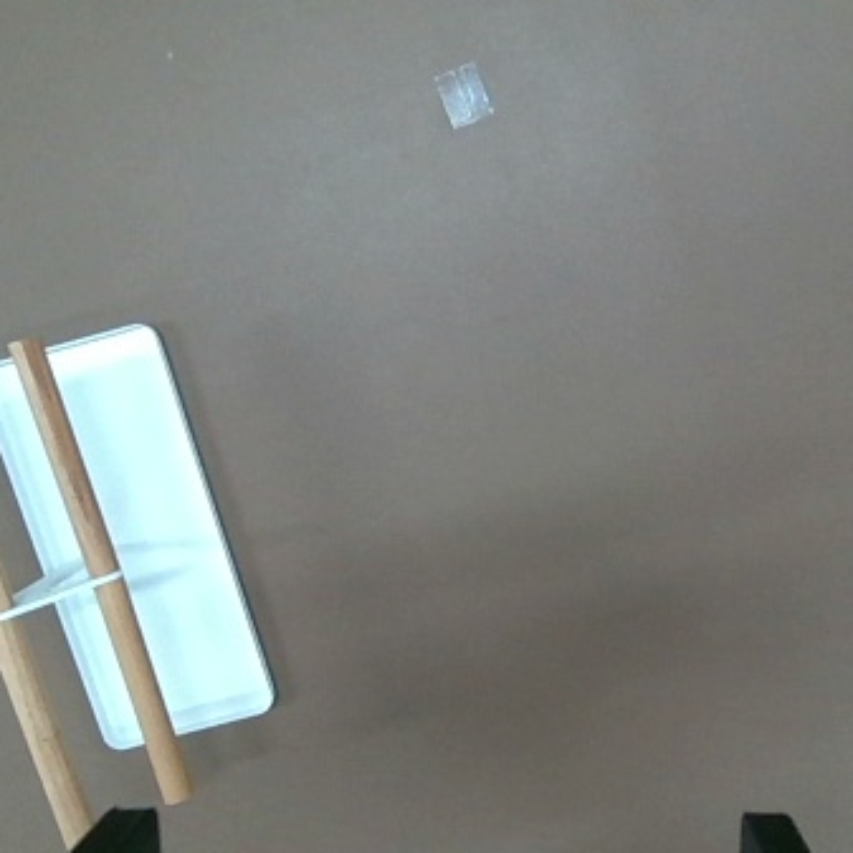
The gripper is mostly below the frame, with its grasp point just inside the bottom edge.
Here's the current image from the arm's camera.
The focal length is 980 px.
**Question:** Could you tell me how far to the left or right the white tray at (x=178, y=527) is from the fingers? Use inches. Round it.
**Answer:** 7 inches to the left, roughly.

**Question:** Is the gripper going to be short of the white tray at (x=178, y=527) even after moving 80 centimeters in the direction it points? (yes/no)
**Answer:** no

